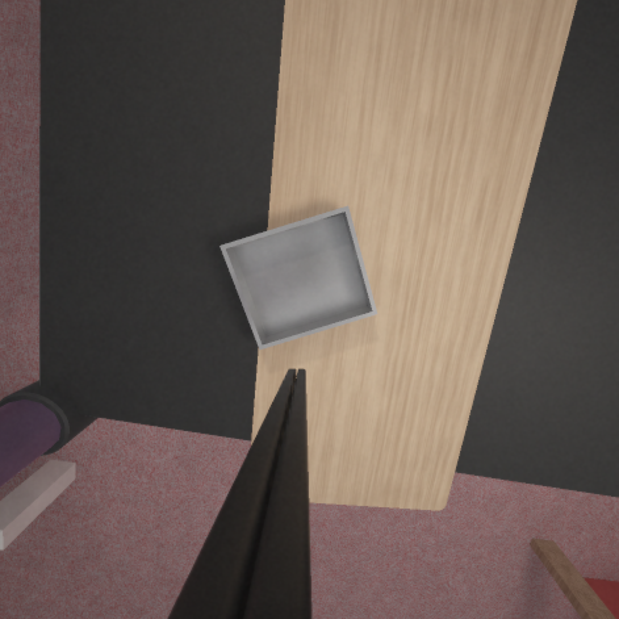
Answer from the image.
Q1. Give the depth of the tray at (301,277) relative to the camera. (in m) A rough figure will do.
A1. The tray sits about 0.37 m away.

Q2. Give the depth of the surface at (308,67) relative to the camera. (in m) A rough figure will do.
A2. The surface at (308,67) sits about 0.32 m away.

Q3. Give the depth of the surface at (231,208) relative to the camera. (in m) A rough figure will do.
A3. The surface at (231,208) sits about 0.35 m away.

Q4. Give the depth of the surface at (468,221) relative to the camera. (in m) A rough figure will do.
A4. The surface at (468,221) sits about 0.37 m away.

